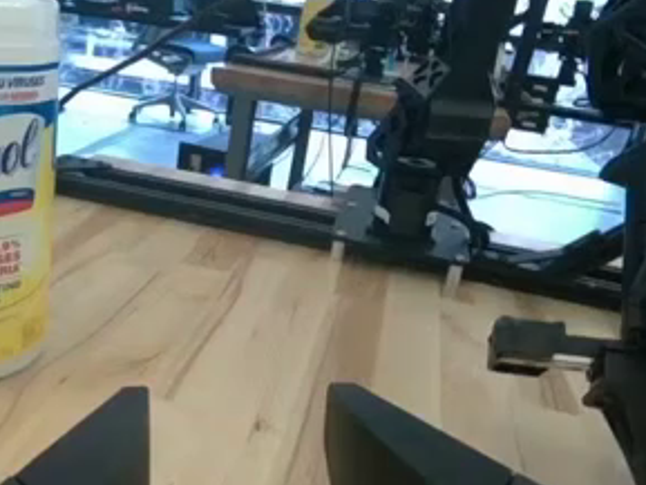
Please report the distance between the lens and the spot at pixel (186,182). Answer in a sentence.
Along the camera's viewing axis, the spot at pixel (186,182) is 79.2cm out.
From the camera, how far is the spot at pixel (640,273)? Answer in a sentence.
Looking through the camera, the spot at pixel (640,273) is about 39.0cm away.
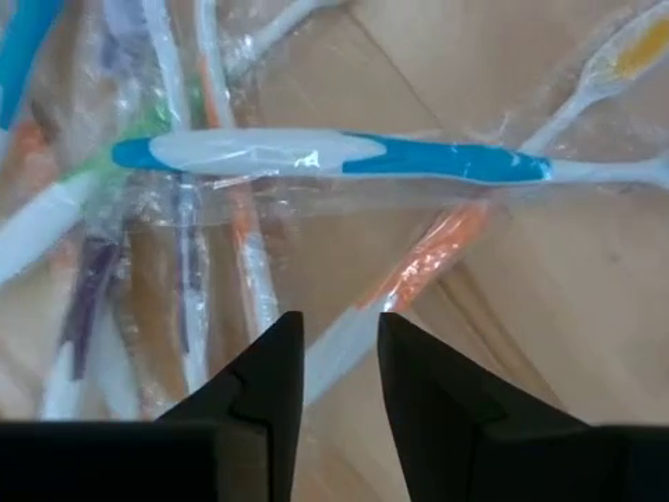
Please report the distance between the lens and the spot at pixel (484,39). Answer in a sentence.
Along the camera's viewing axis, the spot at pixel (484,39) is 13.6cm out.
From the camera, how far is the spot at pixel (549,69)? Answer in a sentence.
Looking through the camera, the spot at pixel (549,69) is about 13.8cm away.
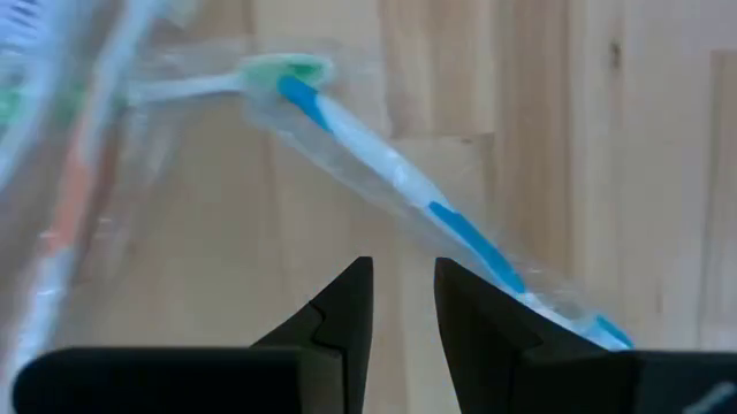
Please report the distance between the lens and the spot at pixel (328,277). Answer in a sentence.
Along the camera's viewing axis, the spot at pixel (328,277) is 14.2cm out.
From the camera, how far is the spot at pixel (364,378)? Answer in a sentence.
Looking through the camera, the spot at pixel (364,378) is about 8.5cm away.
